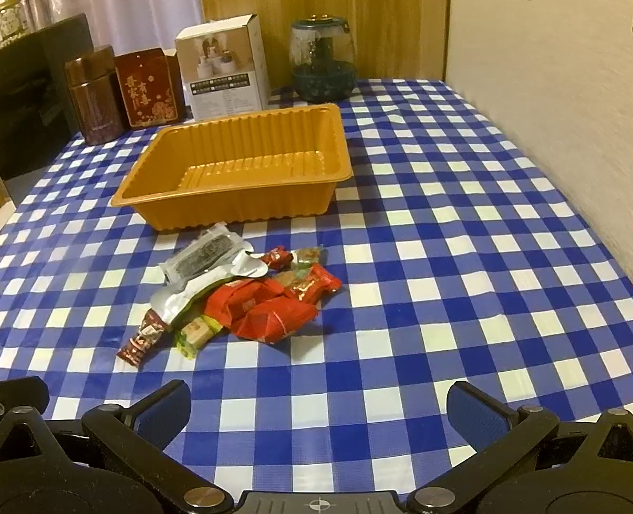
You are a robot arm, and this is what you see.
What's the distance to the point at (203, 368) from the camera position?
31 cm from the camera.

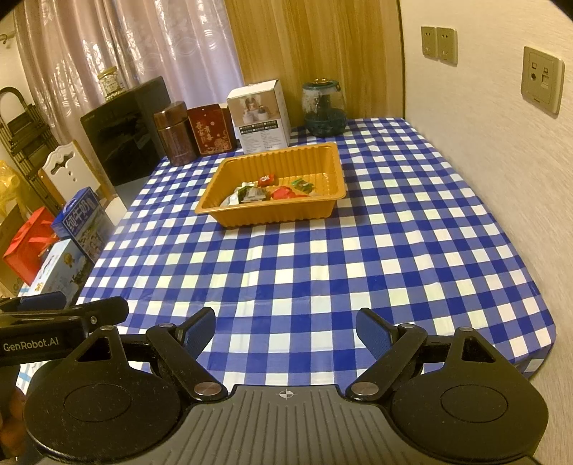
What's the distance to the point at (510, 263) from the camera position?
33 cm from the camera.

